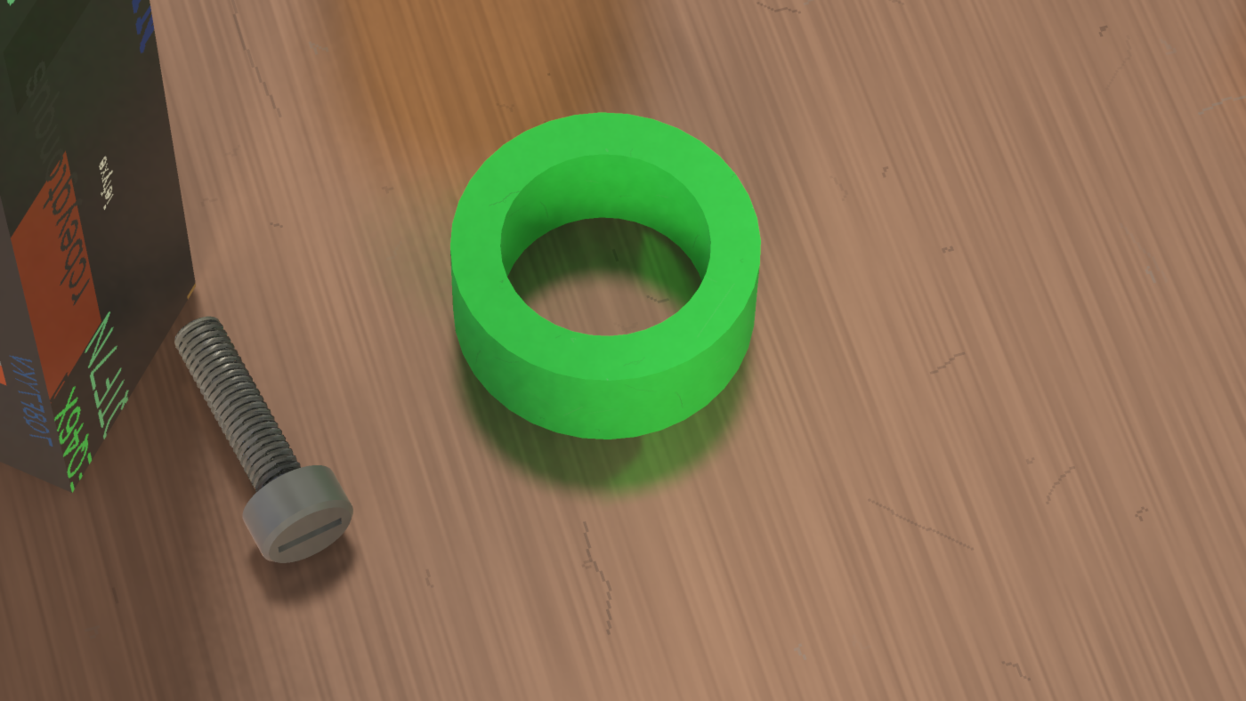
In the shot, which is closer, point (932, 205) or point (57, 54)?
point (57, 54)

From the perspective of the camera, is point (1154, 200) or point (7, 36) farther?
point (1154, 200)

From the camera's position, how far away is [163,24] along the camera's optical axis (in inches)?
24.60

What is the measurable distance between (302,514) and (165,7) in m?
0.10

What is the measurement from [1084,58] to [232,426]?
6.03 inches

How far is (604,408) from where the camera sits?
58.1cm

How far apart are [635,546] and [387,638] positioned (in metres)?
0.04

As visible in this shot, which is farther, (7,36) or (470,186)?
(470,186)

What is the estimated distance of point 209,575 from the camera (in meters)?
0.58

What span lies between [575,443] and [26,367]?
88 mm

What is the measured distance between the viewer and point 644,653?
1.878 feet

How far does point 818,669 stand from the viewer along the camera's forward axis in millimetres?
572

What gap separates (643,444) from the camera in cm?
58.9

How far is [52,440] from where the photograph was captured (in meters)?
0.57

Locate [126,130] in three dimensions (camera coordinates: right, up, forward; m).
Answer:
(-0.070, 0.031, 0.543)

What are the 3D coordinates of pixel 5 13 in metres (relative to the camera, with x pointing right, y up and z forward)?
(-0.078, 0.042, 0.484)

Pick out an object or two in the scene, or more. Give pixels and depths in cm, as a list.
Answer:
- bolt (284, 489): 56.8 cm

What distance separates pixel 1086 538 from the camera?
583mm
